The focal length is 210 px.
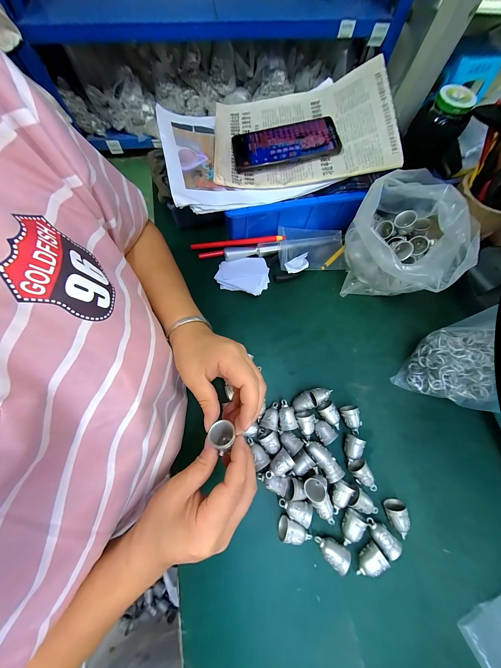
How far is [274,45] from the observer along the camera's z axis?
1.404 metres

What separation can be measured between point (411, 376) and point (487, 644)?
0.289 metres

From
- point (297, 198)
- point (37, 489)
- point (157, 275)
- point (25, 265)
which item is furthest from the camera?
point (297, 198)

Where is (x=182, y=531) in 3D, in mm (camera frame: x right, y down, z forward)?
(-53, 152, 165)

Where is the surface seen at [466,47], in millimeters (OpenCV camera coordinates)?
(1333, -1764, 1318)

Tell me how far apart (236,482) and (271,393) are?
5.75 inches

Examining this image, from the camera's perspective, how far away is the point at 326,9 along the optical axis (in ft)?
4.516

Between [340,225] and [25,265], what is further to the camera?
[340,225]

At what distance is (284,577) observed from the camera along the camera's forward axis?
0.808 ft

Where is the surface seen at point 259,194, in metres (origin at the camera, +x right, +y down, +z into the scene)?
(0.013, -0.215, 0.331)

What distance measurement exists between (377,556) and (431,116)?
0.576m

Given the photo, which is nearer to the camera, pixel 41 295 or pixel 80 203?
pixel 41 295

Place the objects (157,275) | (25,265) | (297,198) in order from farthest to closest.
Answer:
(297,198) > (157,275) > (25,265)

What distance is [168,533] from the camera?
16.8cm

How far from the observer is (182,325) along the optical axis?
0.233 meters

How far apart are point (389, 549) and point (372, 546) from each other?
0.054 ft

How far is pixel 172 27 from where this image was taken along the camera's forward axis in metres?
1.244

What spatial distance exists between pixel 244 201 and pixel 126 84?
2135mm

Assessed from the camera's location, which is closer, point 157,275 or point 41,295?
point 41,295

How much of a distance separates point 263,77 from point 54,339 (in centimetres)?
220.0

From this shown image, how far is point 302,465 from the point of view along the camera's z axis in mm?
267

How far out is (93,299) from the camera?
0.491ft

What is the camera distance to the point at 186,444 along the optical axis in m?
0.281
